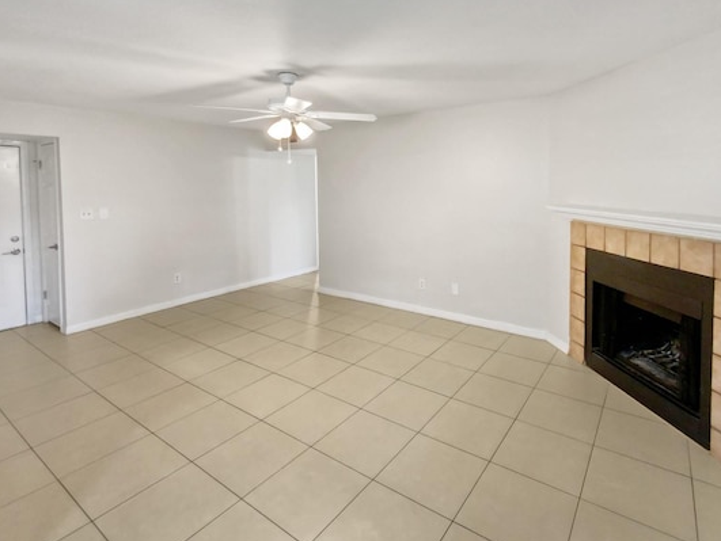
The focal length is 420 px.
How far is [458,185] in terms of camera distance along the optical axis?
4.51 metres

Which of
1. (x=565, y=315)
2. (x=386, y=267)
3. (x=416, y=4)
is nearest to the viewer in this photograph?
(x=416, y=4)

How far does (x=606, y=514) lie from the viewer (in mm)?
1870

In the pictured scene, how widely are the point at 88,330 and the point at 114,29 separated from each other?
339cm

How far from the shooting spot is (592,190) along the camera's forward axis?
3.24 metres

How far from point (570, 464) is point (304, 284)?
4944 millimetres

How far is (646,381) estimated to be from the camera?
2.81 m

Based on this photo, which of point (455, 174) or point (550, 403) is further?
point (455, 174)

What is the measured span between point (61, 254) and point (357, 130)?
352 centimetres

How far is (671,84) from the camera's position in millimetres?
2494

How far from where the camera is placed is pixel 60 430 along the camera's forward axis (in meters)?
2.72

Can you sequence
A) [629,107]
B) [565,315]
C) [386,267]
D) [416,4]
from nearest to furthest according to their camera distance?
1. [416,4]
2. [629,107]
3. [565,315]
4. [386,267]

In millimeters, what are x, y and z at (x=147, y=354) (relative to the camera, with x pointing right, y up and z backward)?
(-1951, -779, -3946)

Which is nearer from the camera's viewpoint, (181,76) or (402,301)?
(181,76)

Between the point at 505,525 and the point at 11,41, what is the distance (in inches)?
144

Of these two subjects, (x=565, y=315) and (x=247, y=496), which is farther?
(x=565, y=315)

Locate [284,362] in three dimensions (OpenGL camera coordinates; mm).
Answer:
(-659, -812, -3705)

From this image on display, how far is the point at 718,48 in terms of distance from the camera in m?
2.20

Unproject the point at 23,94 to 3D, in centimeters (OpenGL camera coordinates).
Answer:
(-287, 150, -381)

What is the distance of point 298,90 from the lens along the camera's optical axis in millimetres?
3574

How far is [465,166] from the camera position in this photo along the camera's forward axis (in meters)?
4.43

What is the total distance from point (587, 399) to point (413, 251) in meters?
2.59

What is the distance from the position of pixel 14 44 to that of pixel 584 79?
3764 mm
